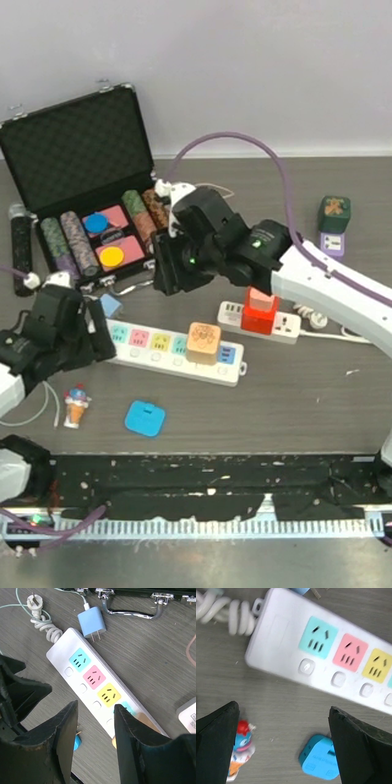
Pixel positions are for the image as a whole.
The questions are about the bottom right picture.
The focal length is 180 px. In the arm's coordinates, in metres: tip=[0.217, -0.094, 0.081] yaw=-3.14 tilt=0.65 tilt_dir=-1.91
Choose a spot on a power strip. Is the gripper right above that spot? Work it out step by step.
Power strip: at (277, 650)
Spot straight below the gripper: (270, 688)
Offset right in the picture: about 0.003 m
Offset up in the picture: about 0.046 m
Picture right, in the arm's axes = (cos(yaw), sin(yaw)) = (cos(-3.14), sin(-3.14)) = (-1.000, -0.002)
Picture up, in the arm's axes = (-sin(yaw), cos(yaw)) = (0.002, -1.000)
Move = offset right * picture right + offset up * picture up = 0.003 * (-1.000, -0.002) + 0.046 * (0.002, -1.000) = (-0.003, -0.046) m
Target = tip + move = (0.217, -0.094) + (-0.003, -0.046) = (0.214, -0.140) m
Length of the move = sqrt((-0.003)^2 + (-0.046)^2) = 0.046 m
Lined up (within 0.02 m)? 0.046 >= 0.02, so no
